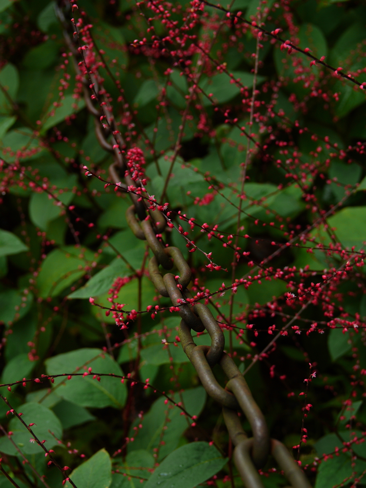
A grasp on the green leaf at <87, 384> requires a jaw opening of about 5.7 centimeters.
